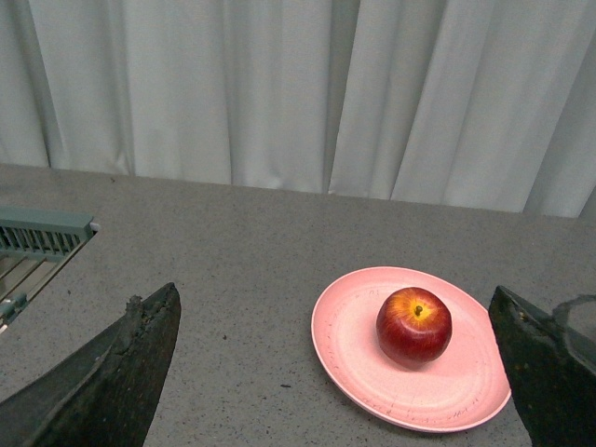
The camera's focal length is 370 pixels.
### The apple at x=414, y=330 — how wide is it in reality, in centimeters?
7.4 cm wide.

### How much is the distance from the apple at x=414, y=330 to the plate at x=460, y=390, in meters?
My estimate is 0.089 m.

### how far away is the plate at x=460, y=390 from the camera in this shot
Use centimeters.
That's 39.2 cm.

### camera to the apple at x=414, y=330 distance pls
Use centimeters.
Roughly 37.7 cm from the viewpoint.

